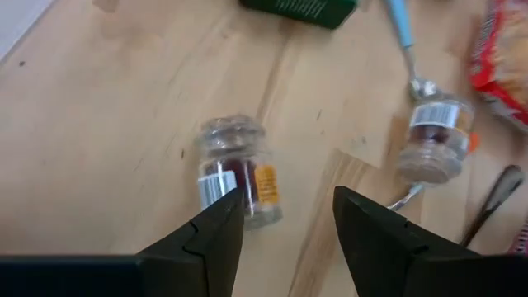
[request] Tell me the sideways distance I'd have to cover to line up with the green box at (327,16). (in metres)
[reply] right: 0.03 metres
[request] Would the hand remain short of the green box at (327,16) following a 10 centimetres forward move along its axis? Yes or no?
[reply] yes
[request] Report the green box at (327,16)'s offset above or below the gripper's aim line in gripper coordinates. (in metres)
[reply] up: 0.08 metres
